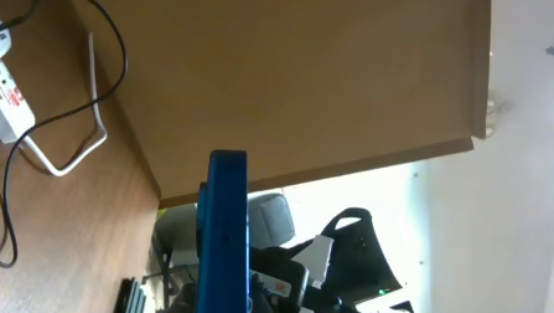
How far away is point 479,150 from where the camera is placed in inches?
118.40

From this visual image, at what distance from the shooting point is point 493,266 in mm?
3512

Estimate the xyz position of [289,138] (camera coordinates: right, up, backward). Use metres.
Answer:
(0.027, 0.042, -0.973)

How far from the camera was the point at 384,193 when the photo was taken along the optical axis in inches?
124.52

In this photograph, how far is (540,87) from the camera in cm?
279.7

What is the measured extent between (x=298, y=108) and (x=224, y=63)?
0.194 meters

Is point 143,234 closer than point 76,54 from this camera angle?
No

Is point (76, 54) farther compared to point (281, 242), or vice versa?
point (281, 242)

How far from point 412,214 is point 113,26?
2.924 meters

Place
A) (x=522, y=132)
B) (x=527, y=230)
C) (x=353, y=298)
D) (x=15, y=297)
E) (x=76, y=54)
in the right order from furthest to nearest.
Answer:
(x=527, y=230) → (x=522, y=132) → (x=76, y=54) → (x=15, y=297) → (x=353, y=298)

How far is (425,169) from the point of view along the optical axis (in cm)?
307.1

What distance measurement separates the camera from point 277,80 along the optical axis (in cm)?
89.0

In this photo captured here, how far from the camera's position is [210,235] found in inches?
3.50

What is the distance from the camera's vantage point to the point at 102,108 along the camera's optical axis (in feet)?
2.625

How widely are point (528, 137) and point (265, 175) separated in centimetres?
261.1

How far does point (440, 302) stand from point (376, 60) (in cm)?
344.8

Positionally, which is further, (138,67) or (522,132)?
(522,132)

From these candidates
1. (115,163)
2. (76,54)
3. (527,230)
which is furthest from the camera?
(527,230)

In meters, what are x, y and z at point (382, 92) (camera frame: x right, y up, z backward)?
(0.228, 0.140, -0.921)

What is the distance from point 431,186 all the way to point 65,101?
293.0cm

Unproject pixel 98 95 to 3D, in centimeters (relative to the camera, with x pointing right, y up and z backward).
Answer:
(-37.0, 12.7, -79.9)

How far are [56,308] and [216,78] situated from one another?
55.7 centimetres

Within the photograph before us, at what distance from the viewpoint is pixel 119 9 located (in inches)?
31.35
